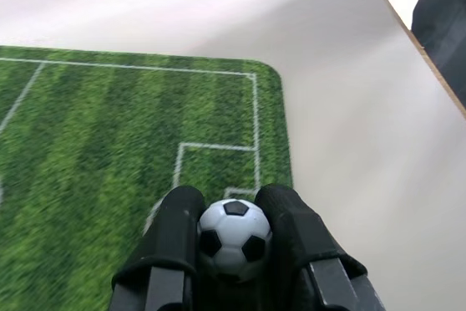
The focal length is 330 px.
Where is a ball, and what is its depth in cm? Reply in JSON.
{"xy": [234, 226], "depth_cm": 7.9}
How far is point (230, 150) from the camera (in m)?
0.127
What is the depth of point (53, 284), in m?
0.092
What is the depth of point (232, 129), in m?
0.134
